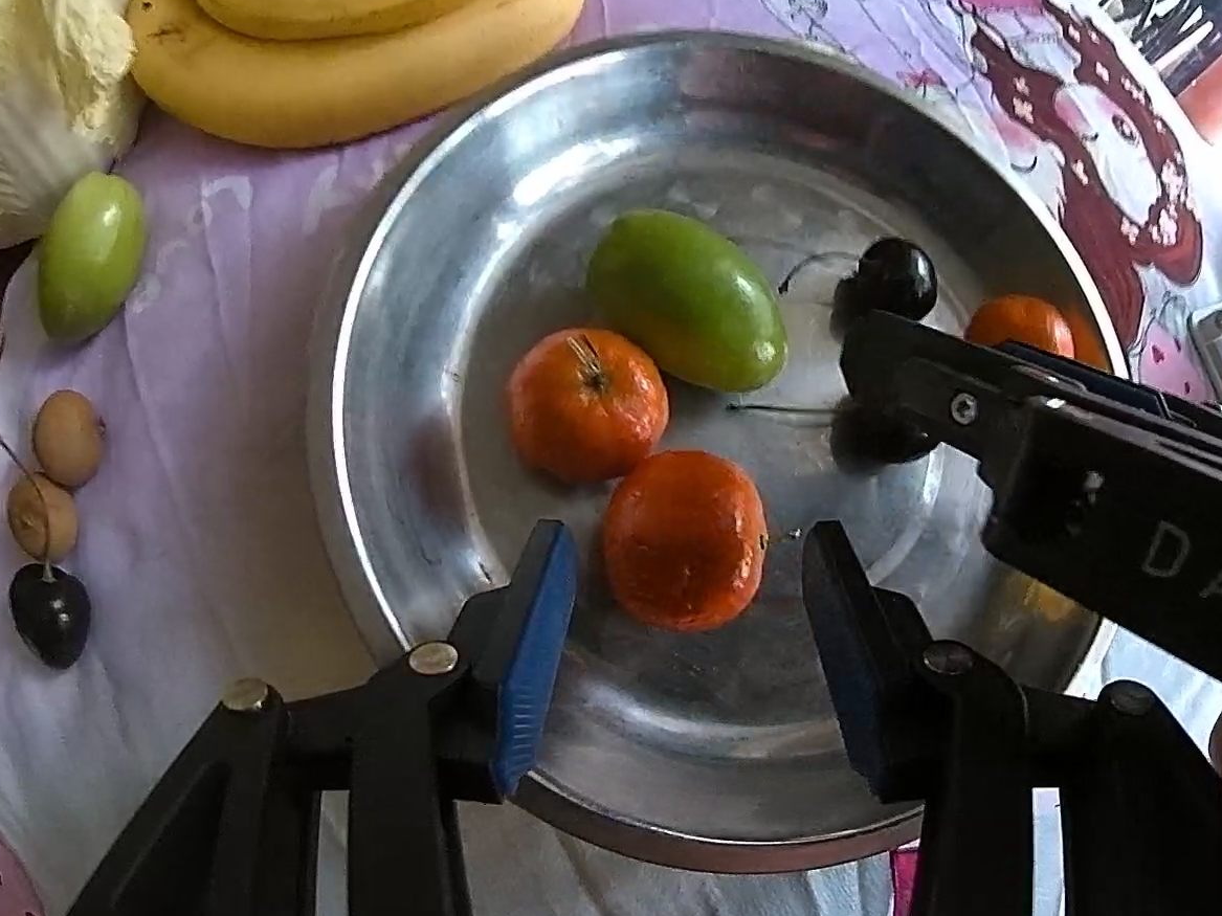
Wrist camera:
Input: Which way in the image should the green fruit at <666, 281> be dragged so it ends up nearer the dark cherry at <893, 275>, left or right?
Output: right
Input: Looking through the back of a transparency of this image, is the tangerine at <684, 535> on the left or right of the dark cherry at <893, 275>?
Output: right
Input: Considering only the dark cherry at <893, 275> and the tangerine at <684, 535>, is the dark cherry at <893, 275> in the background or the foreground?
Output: the background
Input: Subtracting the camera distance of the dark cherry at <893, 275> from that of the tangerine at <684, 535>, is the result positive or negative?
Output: negative
